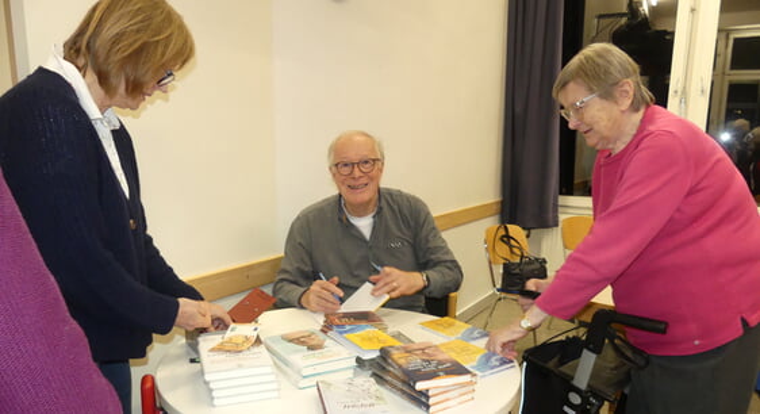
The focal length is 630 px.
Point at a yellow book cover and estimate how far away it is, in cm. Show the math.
Location: (476, 357)
Edge pixels: (438, 344), (511, 367)
Span in the image = √((511 - 438)² + (367 - 344)²) = 77 px
True span ≈ 16.9 cm
Distance = focal length × true span / span in the image = 630 × 16.9 / 77 = 138.3 cm
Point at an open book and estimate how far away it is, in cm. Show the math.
Location: (364, 299)
Edge pixels: (341, 306), (387, 294)
Span in the image = √((387 - 341)² + (306 - 294)²) = 48 px
True span ≈ 12.5 cm
Distance = focal length × true span / span in the image = 630 × 12.5 / 48 = 164.1 cm
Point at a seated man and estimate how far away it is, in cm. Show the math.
Location: (364, 240)
Edge pixels: (296, 217), (461, 272)
Span in the image = √((461 - 296)² + (272 - 217)²) = 174 px
True span ≈ 51.7 cm
Distance = focal length × true span / span in the image = 630 × 51.7 / 174 = 187.2 cm
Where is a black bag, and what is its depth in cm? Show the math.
Location: (519, 265)
Edge pixels: (506, 225), (524, 287)
Span in the image = √((524 - 506)² + (287 - 225)²) = 65 px
True span ≈ 23.4 cm
Distance = focal length × true span / span in the image = 630 × 23.4 / 65 = 226.8 cm
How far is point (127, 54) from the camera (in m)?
1.15
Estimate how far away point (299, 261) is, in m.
1.85
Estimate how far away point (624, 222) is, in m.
1.33
